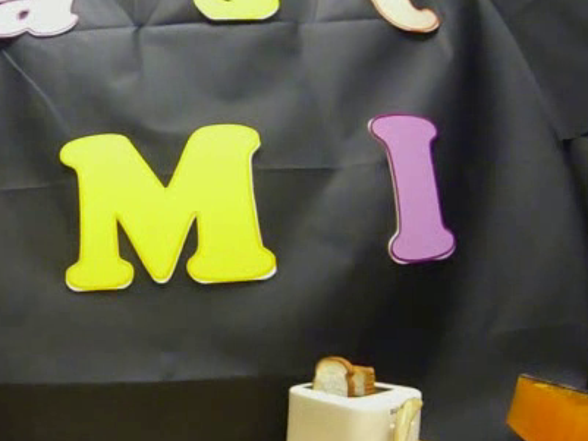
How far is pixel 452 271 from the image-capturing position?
787mm

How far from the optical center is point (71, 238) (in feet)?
2.139

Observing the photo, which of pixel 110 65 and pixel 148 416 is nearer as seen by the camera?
pixel 148 416

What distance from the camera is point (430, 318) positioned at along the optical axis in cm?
76.6

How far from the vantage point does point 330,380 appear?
1.863 feet

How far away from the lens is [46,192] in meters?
0.668

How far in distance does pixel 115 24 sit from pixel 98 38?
0.052 meters

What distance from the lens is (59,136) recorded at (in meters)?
0.696

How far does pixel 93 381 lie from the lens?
1.935 feet

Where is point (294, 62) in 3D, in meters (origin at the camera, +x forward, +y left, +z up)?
(0.810, -0.023, 0.320)

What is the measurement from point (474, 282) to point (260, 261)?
39.9 centimetres

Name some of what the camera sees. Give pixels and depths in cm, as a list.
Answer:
- white toaster (346, 431): 49.3 cm

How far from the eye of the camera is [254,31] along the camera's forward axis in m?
0.817

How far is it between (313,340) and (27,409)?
454 mm

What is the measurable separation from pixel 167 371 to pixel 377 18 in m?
0.838

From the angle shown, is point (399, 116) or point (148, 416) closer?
point (148, 416)

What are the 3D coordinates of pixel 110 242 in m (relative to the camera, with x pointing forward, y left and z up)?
(0.659, 0.274, -0.036)
